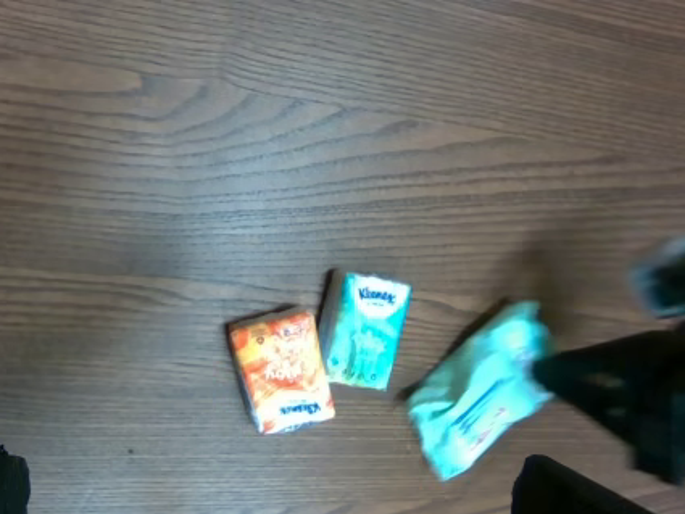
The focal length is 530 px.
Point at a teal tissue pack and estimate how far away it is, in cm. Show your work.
Pixel: (366, 298)
Edge pixels: (346, 385), (374, 275)
Size in pixels = √((374 - 346)² + (385 - 275)²) = 114 px
Physical size ≈ 7.4 cm
Depth = focal length · physical size / size in pixels = 530 · 7.4 / 114 = 34.4 cm
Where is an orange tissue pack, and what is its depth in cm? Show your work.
Pixel: (276, 353)
Edge pixels: (268, 314), (296, 427)
Size in pixels = √((296 - 268)² + (427 - 314)²) = 116 px
Physical size ≈ 7.6 cm
Depth = focal length · physical size / size in pixels = 530 · 7.6 / 116 = 34.7 cm
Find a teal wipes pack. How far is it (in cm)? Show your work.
Pixel: (481, 393)
Edge pixels: (421, 442), (548, 336)
Size in pixels = √((548 - 421)² + (442 - 336)²) = 165 px
Physical size ≈ 12.8 cm
Depth = focal length · physical size / size in pixels = 530 · 12.8 / 165 = 41.1 cm
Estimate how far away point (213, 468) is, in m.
0.359
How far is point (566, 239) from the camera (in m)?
0.407
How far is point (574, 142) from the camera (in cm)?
39.6
